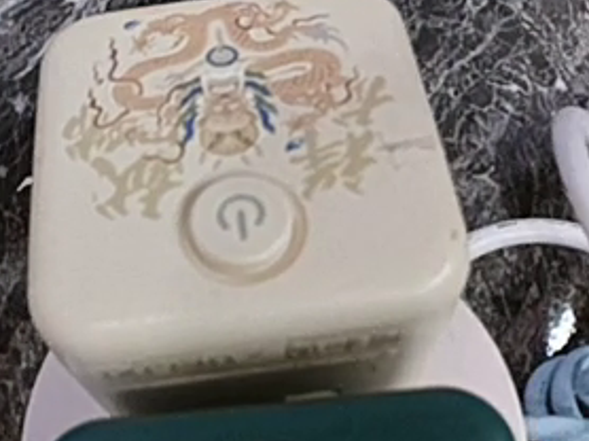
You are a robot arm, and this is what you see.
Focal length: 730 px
[request] I want the depth gap: how far behind the surface at [369, 155] is the surface at [3, 26]?
1) 6.1 cm
2) 11.8 cm
3) 3.1 cm
4) 23.1 cm
[reply] 2
[request] How long would a straight line from the surface at [1, 333] to the surface at [157, 435] be?
1) 12.4 cm
2) 5.9 cm
3) 53.3 cm
4) 25.7 cm
[reply] 1
[request] distance from camera to the surface at [414, 353]?
1) 5.6 cm
2) 3.4 cm
3) 9.2 cm
[reply] 3
[request] Can you tell me which is farther away, the surface at [157, 435] or the surface at [1, 333]?
1) the surface at [157, 435]
2) the surface at [1, 333]
[reply] 2
[request] I want to know how far the surface at [121, 357] is from the camera.
1) 8.3 cm
2) 5.3 cm
[reply] 1
[request] please estimate depth for the surface at [123, 439]
1) 5.1 cm
2) 7.5 cm
3) 10.9 cm
[reply] 2
[request] If you stretched a string from the surface at [123, 439] straight to the surface at [3, 26], how long would it be?
1) 17.4 cm
2) 26.4 cm
3) 11.4 cm
4) 40.2 cm
[reply] 1
